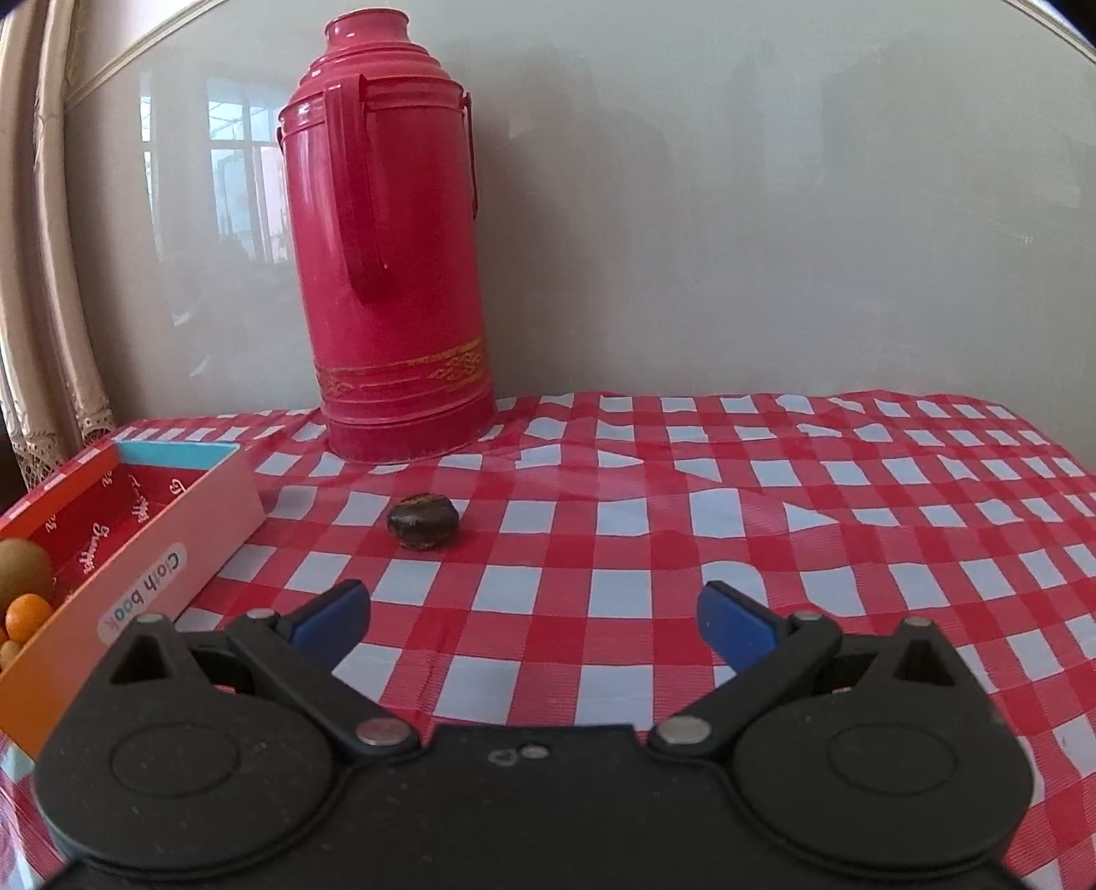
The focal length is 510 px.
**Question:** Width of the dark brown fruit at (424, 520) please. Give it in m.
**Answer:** That'd be about 0.040 m.

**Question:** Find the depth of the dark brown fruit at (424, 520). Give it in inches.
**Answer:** That's 10.6 in.

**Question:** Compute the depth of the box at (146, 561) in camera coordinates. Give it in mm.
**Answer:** Estimated at 207 mm.

